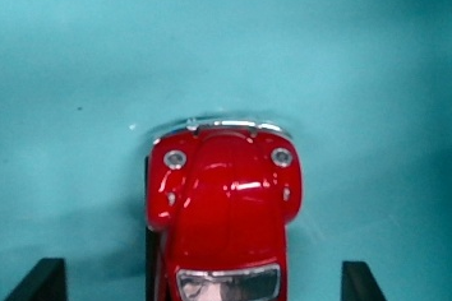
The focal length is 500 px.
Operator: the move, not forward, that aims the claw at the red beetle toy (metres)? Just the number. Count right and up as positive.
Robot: [0.006, 0.038]
